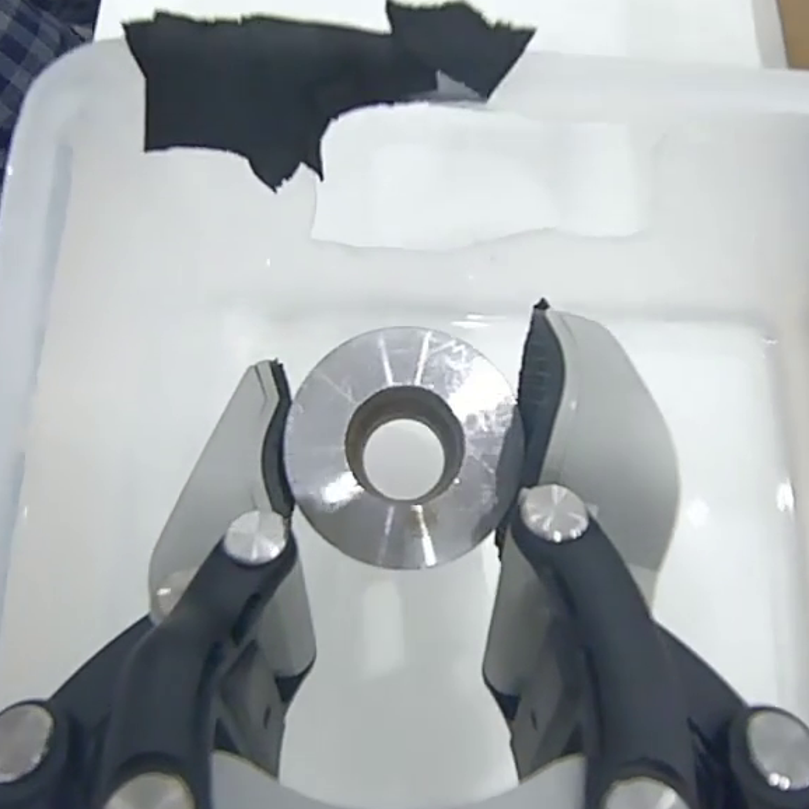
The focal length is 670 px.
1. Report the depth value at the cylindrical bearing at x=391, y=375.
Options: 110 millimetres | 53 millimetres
110 millimetres
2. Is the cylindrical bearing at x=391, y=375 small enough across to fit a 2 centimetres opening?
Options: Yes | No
No
